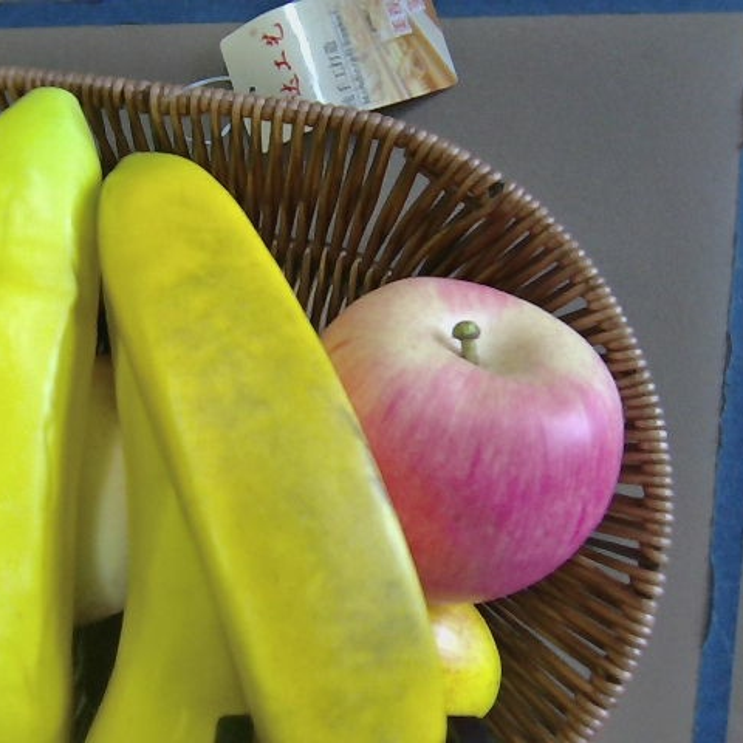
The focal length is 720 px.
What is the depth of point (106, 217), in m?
0.161
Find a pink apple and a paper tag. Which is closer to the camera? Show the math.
Pink apple: pixel (474, 443), depth ~ 15.3 cm
Paper tag: pixel (341, 50), depth ~ 23.7 cm
Depths: 15.3 < 23.7
Answer: pink apple
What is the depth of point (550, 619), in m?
0.213
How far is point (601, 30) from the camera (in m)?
0.230
